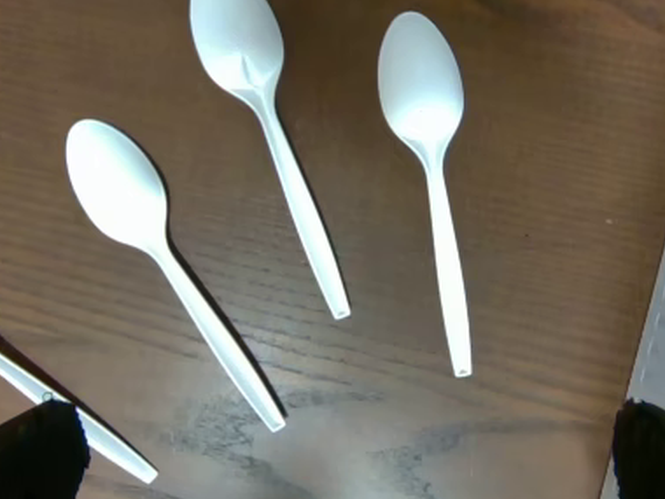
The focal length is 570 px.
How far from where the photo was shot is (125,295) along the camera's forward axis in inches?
10.56

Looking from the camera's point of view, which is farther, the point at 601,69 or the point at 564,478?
the point at 564,478

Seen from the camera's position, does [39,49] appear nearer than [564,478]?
Yes

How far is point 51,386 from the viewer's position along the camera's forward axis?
0.901 ft

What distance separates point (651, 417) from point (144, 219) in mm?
224

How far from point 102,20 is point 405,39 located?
0.135 m

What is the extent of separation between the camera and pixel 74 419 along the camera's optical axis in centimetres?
9.7

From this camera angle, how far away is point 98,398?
27.6cm

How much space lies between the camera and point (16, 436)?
0.262ft

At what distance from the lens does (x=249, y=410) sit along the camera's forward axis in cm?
27.7

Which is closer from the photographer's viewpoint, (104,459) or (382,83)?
(382,83)

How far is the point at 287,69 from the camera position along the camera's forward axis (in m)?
0.254

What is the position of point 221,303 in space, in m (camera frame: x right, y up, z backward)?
(-0.052, -0.025, -0.269)

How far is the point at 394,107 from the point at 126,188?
0.126 m

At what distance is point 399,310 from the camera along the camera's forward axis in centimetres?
27.0

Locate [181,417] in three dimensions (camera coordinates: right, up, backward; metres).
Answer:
(-0.073, -0.081, -0.277)

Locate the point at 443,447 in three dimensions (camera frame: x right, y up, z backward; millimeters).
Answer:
(54, -97, -280)

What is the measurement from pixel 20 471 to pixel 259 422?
0.672 ft

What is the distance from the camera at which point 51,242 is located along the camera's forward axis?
0.868ft

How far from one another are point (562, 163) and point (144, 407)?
229 mm

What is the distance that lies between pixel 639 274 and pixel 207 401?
0.216 m
